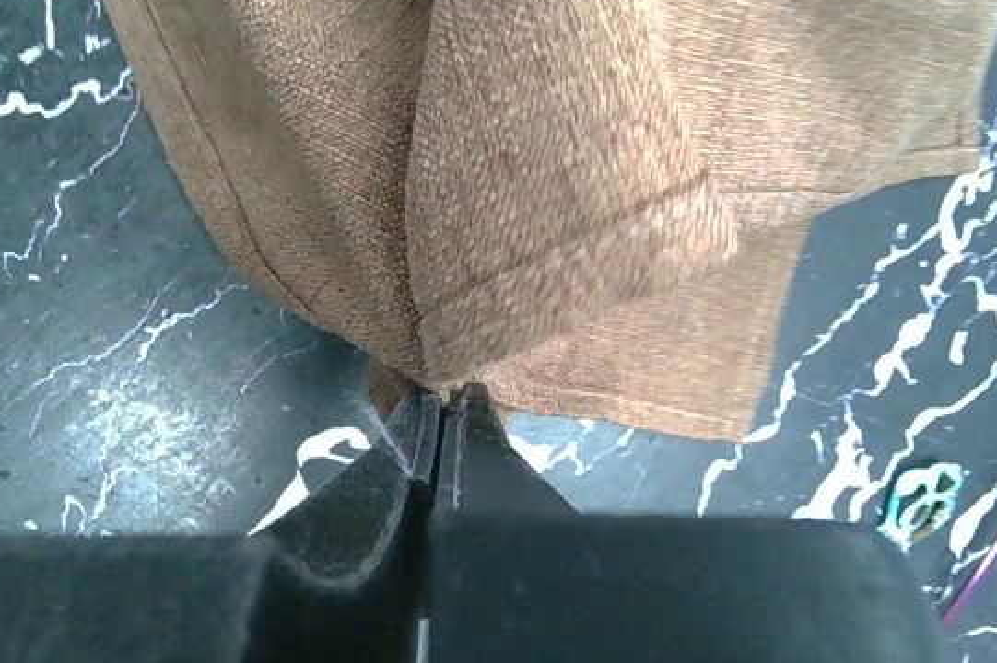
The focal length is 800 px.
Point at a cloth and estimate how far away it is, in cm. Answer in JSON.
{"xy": [527, 74], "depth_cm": 13.2}
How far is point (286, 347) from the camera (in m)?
0.223
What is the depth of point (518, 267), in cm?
13.9
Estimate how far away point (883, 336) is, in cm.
26.9
